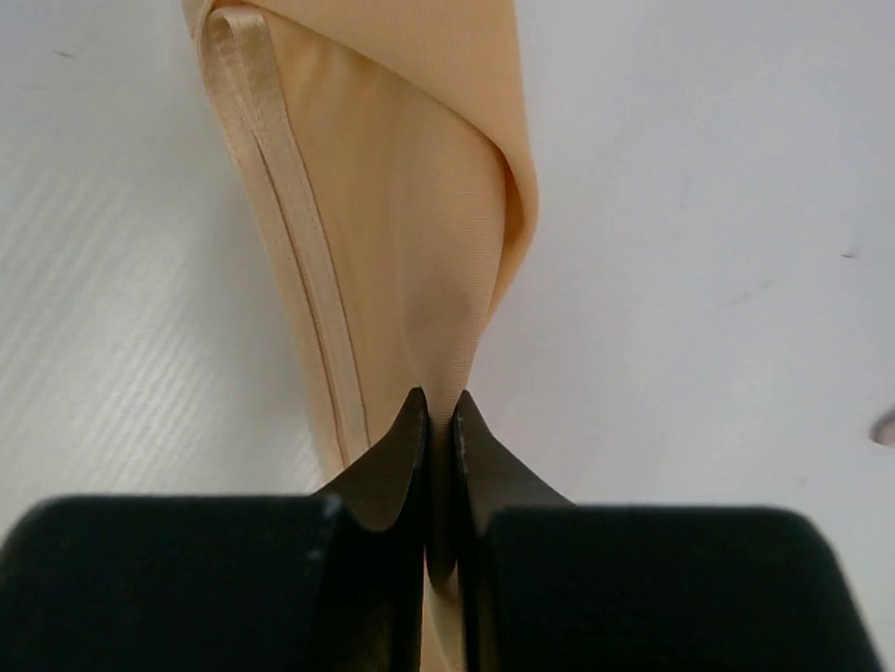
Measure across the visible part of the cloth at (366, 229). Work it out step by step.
Actual size: about 9.0 cm
Edges: (264, 243), (536, 208)
Size in the image = sqrt((536 - 264)^2 + (243 - 208)^2) = 274 px
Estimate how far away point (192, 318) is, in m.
0.17
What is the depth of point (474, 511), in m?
0.07
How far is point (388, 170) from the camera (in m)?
0.15
